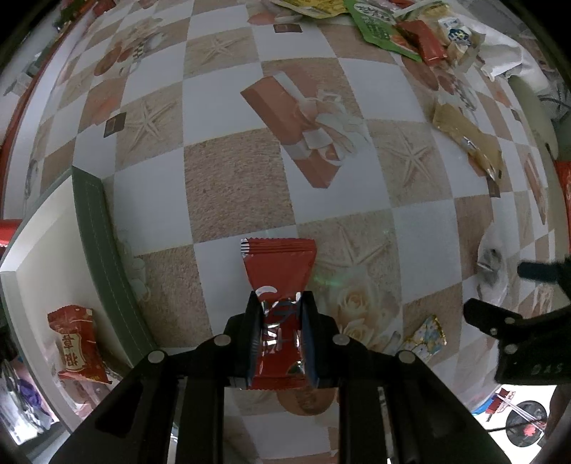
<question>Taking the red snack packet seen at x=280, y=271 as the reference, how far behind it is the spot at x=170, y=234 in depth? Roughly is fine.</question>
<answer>Close to 2 centimeters.</answer>
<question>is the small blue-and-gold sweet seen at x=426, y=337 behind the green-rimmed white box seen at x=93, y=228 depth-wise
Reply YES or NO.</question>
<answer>YES</answer>
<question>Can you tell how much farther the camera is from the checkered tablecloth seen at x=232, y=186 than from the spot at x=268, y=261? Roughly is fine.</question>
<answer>2 centimeters.</answer>
